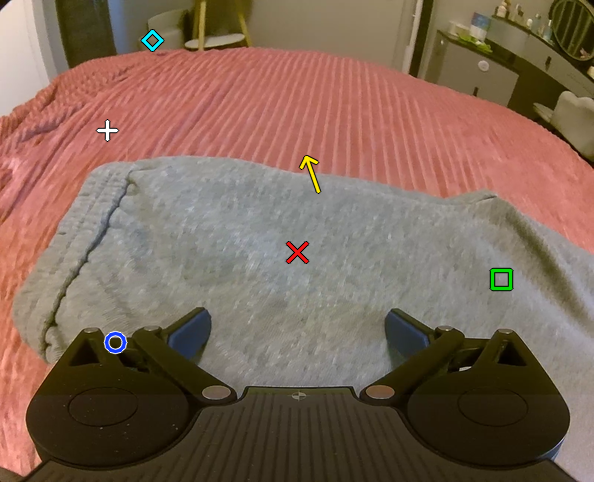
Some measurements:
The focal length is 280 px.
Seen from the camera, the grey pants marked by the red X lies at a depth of 0.16 m.
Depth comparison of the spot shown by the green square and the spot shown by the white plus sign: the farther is the spot shown by the white plus sign.
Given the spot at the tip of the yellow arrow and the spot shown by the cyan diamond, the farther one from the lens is the spot shown by the cyan diamond.
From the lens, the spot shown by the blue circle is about 0.08 m away.
